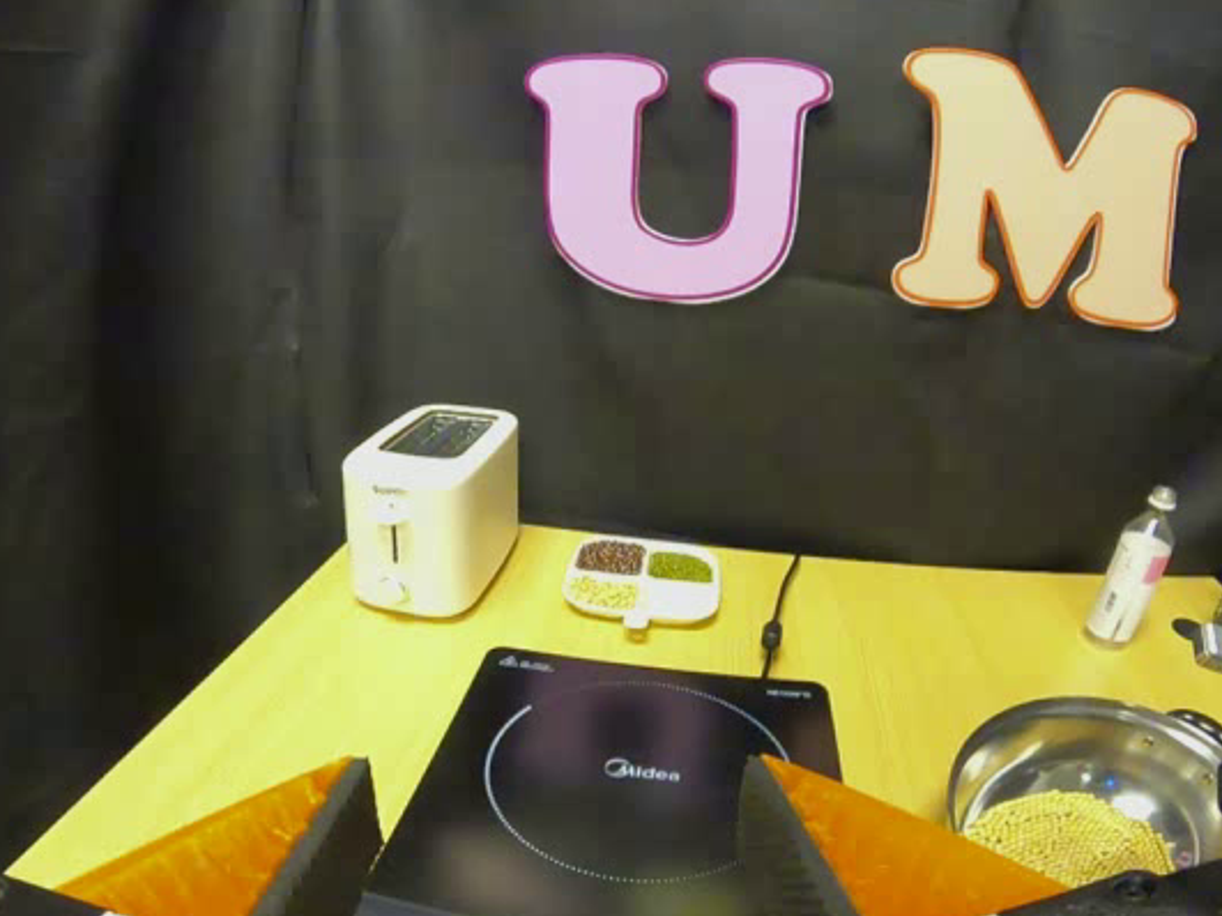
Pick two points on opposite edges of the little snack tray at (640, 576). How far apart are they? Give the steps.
Actual size ≈ 15.7 cm
Edge pixels: (564, 576), (721, 594)
Apparent size = √((721 - 564)² + (594 - 576)²) = 158 px
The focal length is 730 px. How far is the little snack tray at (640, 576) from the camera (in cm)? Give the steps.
Distance = focal length × actual size / apparent size = 730 × 15.7 / 158 = 72.5 cm
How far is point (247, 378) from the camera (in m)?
0.815
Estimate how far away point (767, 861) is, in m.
0.116
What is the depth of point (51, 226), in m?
0.515
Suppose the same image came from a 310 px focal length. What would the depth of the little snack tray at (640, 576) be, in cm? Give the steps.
Distance = focal length × actual size / apparent size = 310 × 15.7 / 158 = 30.8 cm
